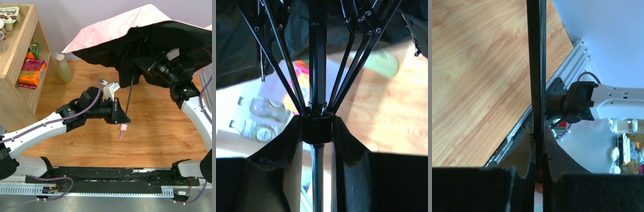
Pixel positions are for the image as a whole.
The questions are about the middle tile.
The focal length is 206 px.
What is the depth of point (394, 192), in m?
0.031
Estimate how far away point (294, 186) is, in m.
0.080
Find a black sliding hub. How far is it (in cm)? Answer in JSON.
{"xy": [318, 129], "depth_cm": 12.9}
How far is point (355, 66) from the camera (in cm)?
12.7
